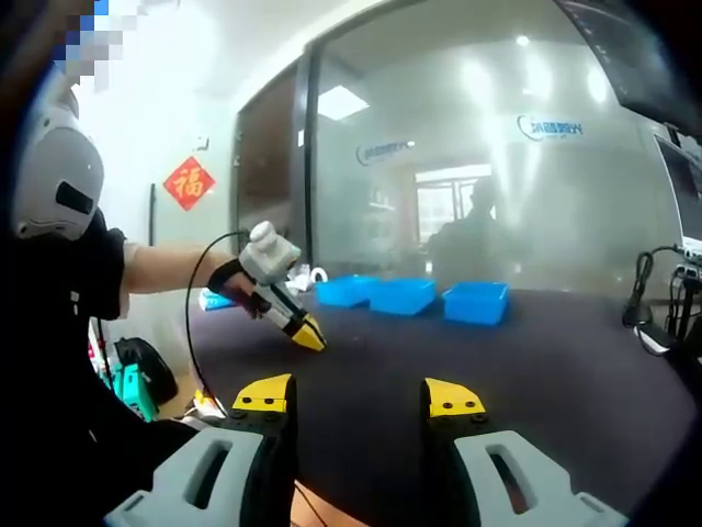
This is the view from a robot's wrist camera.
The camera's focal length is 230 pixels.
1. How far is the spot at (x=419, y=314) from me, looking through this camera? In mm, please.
About 472mm from the camera.
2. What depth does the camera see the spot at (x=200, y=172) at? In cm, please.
Maybe 137cm.
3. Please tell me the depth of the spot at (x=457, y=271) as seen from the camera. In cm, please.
Estimated at 72cm.
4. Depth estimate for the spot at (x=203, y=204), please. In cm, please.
Around 144cm.
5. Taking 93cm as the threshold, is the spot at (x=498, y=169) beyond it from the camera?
No.
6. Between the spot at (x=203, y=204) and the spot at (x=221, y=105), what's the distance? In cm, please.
I get 95cm.
